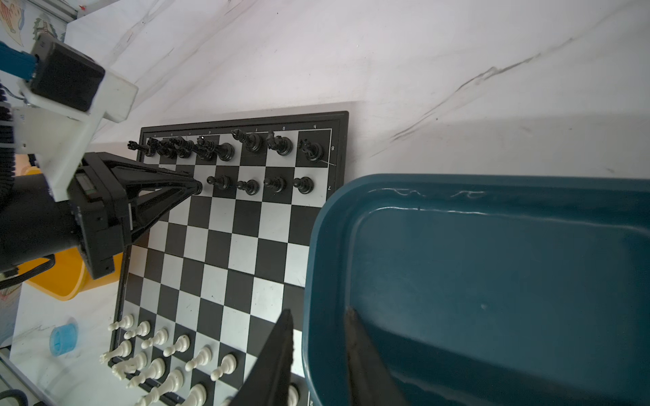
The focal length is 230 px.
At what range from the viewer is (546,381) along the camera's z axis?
0.510 feet

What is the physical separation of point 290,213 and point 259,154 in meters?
0.073

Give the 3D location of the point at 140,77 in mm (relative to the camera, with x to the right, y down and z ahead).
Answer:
(-302, -184, 389)

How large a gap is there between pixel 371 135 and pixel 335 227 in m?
0.096

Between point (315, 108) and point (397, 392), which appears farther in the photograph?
point (315, 108)

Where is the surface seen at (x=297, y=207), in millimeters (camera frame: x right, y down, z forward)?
(-19, 14, 224)

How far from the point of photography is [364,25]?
23.7cm

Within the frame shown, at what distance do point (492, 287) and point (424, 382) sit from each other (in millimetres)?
89

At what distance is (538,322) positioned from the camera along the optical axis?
0.160 metres

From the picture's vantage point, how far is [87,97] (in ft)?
0.480

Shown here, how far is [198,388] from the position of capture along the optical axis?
24.3 centimetres

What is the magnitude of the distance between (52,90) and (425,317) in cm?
29.4

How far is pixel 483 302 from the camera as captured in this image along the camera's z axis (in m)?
0.173

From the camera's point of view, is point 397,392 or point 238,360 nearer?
point 397,392

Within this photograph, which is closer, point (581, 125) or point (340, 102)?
point (581, 125)

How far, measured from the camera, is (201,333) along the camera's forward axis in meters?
0.255

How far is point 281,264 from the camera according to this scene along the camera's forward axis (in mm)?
225

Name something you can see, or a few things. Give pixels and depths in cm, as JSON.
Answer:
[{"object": "blue cap", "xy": [63, 337], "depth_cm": 37.8}]
